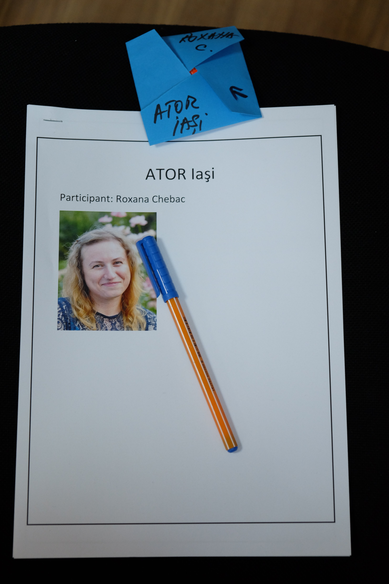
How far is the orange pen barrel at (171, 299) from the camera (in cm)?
64.0
